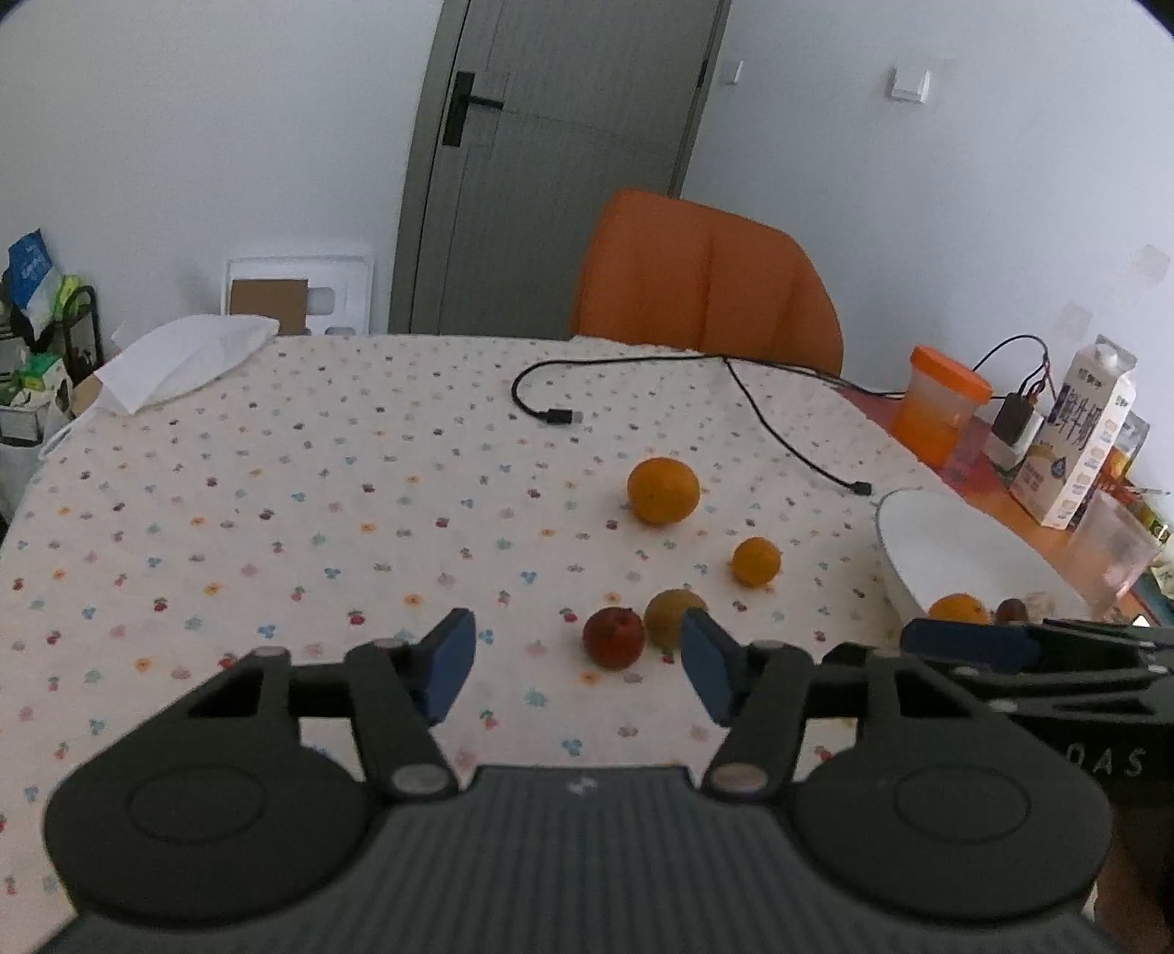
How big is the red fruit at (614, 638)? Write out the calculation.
Real span ≈ 2.4 cm
Edge pixels: (583, 638), (644, 638)
Span in the image = 644 − 583 = 61 px
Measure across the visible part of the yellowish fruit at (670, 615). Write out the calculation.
Real span ≈ 2.7 cm
Edge pixels: (651, 642), (689, 590)
Span in the image = √((689 − 651)² + (642 − 590)²) = 64 px
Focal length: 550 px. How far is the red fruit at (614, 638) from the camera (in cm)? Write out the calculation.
Distance from the camera = focal length × real span / span in the image = 550 × 2.4 / 61 = 21.6 cm
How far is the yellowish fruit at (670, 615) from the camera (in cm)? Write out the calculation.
Distance from the camera = focal length × real span / span in the image = 550 × 2.7 / 64 = 23.2 cm
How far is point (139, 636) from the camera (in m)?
0.16
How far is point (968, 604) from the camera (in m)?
0.23
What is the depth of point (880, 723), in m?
0.07
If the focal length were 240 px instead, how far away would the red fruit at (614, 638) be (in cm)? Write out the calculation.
Distance from the camera = focal length × real span / span in the image = 240 × 2.4 / 61 = 9.4 cm
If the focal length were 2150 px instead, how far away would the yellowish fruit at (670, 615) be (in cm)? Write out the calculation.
Distance from the camera = focal length × real span / span in the image = 2150 × 2.7 / 64 = 90.7 cm
